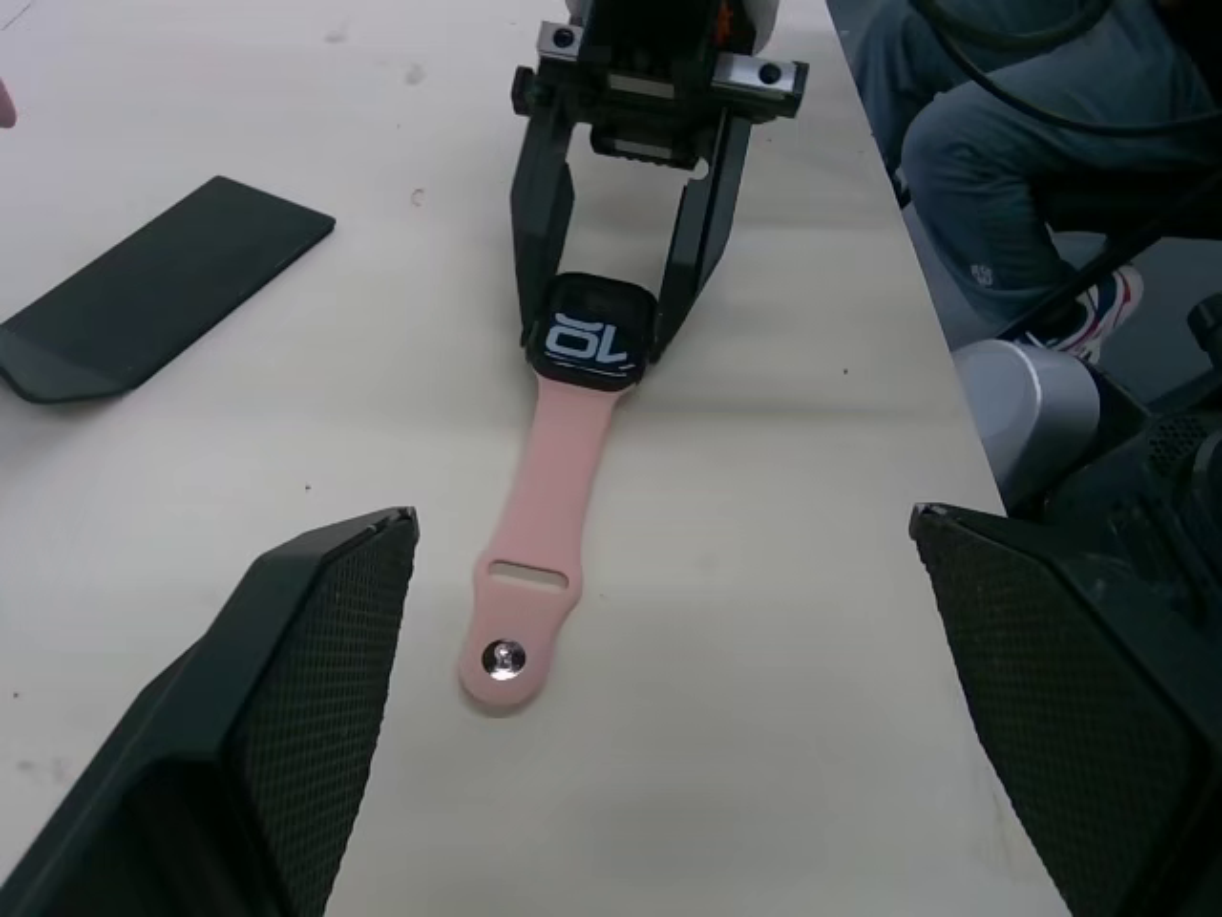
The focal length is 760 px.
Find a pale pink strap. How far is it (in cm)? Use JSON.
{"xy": [516, 621], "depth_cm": 18.1}
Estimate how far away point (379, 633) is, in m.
0.087
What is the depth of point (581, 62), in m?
0.209
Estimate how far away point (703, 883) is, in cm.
14.4
